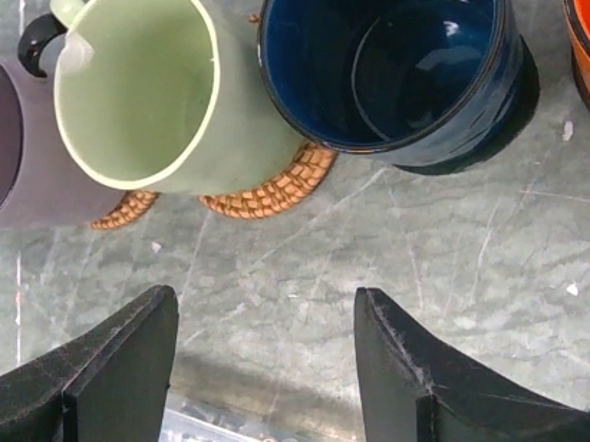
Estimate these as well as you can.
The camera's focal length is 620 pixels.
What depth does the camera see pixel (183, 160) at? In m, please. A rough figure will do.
About 0.24 metres.
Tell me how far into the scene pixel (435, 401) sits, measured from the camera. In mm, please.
Its depth is about 77 millimetres.
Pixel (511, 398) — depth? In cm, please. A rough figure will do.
Around 8 centimetres.
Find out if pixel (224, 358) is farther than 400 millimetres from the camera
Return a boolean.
False
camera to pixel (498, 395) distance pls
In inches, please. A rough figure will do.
The camera is 3 inches from pixel (498, 395).
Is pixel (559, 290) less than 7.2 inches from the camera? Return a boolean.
False
